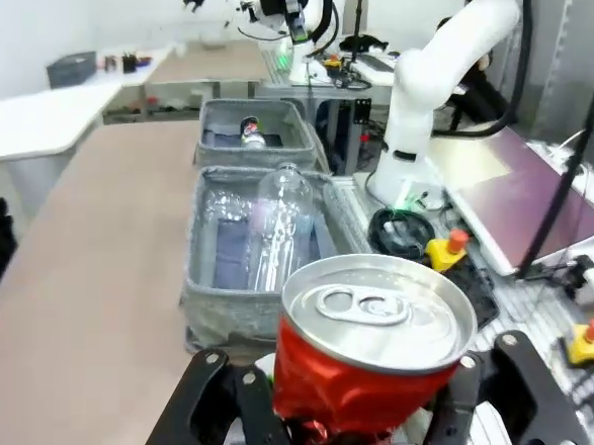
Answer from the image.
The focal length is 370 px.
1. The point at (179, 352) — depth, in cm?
40.3
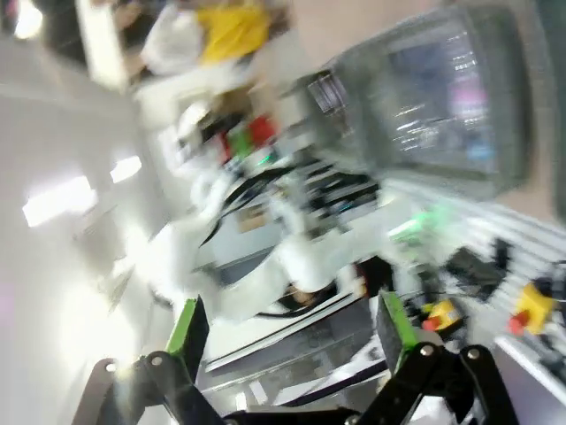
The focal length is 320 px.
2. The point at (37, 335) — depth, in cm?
143.2
